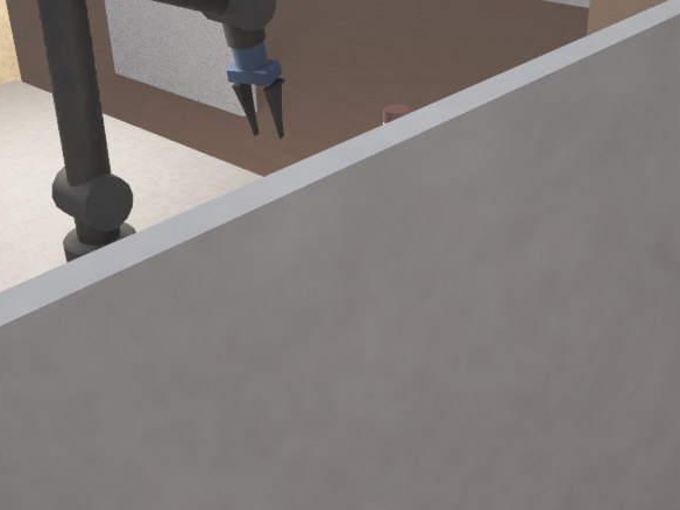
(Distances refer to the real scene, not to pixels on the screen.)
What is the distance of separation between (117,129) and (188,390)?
5.337 feet

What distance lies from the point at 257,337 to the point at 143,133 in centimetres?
157.2

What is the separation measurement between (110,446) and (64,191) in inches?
43.01

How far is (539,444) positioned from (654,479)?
252 mm

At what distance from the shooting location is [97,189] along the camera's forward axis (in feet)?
4.489

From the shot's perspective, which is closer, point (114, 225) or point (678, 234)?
point (678, 234)

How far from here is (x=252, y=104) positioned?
162.5 centimetres

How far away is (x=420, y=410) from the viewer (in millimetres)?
522

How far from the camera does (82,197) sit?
136.7 centimetres

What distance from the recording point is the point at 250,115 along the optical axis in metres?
1.627

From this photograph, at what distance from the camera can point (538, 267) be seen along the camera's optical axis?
567mm

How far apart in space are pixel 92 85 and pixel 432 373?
3.106 feet

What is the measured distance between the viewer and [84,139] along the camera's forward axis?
134.6 centimetres

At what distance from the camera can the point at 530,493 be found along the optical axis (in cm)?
66.3

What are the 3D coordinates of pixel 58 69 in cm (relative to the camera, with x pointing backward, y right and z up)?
(-129.6, -38.4, 25.3)

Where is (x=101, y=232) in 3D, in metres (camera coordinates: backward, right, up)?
(-1.418, -0.355, 0.034)

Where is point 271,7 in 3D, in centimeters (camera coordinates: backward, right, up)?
(-148.7, -10.6, 38.4)

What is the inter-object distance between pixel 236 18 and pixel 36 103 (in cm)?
82.6

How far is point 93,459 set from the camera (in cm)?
35.9
